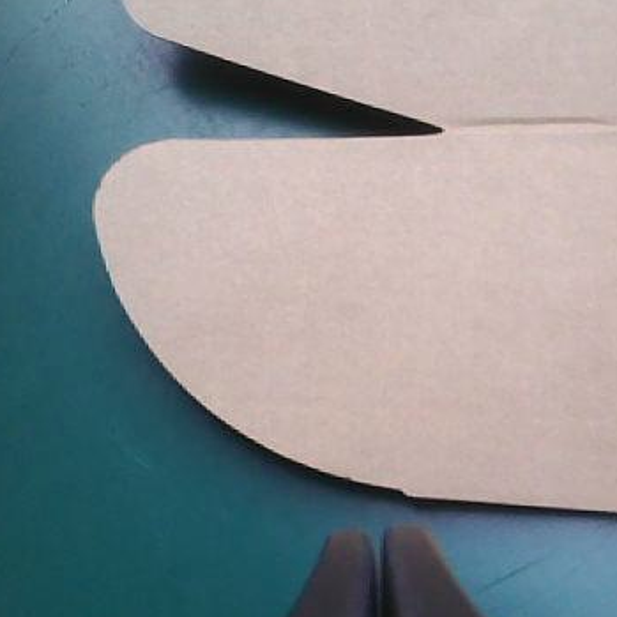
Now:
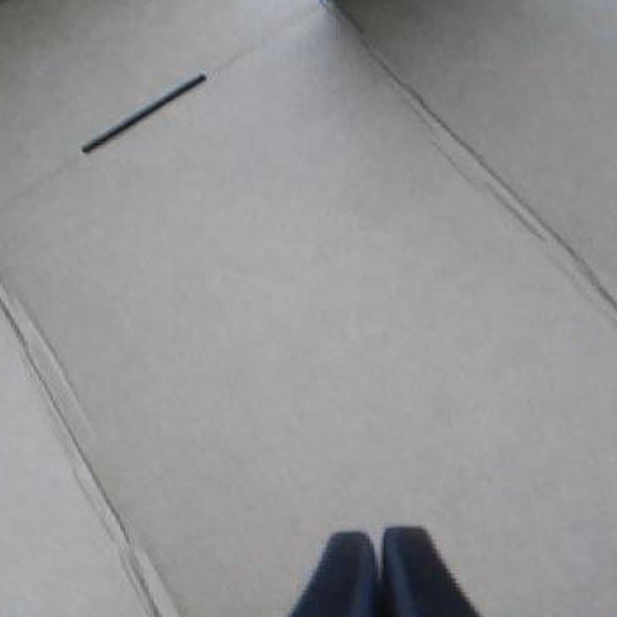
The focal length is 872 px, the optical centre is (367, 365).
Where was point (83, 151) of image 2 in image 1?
out of view
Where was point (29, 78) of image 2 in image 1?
out of view
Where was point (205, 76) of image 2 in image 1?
out of view
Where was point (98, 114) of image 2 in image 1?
out of view
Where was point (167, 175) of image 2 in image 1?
out of view
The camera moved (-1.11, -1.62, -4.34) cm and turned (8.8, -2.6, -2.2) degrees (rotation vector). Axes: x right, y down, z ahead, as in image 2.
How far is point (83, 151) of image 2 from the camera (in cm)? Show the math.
In image 1: out of view, so can't triangulate
Estimated depth ≈ 36.0 cm
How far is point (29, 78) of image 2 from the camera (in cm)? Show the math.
In image 1: out of view, so can't triangulate
Estimated depth ≈ 38.4 cm
